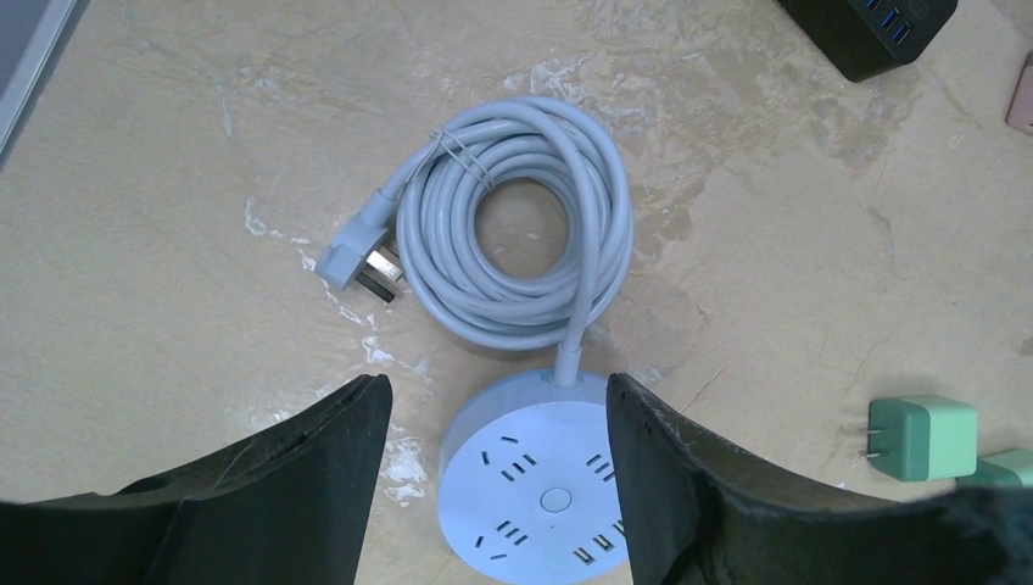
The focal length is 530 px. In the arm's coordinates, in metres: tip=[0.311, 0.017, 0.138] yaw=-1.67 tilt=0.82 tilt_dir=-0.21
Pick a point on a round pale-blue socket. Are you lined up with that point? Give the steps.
Round pale-blue socket: pixel (542, 492)
Where the gripper would land, going straight down: (482, 348)
Offset right in the picture ≈ 0.027 m
Offset up in the picture ≈ -0.065 m
Picture right, in the arm's axes = (cos(yaw), sin(yaw)) = (cos(-1.67), sin(-1.67)) = (-0.099, -0.995)
Picture up, in the arm's axes = (-sin(yaw), cos(yaw)) = (0.995, -0.099)
Move = offset right × picture right + offset up × picture up = 0.027 × (-0.099, -0.995) + (-0.065) × (0.995, -0.099) = (-0.067, -0.020) m
Goal = tip + move = (0.311, 0.017) + (-0.067, -0.020) = (0.244, -0.003) m
Length of the move = √((-0.067)² + (-0.020)²) = 0.070 m
Lined up (within 0.02 m)? 0.070 ≥ 0.02, so no
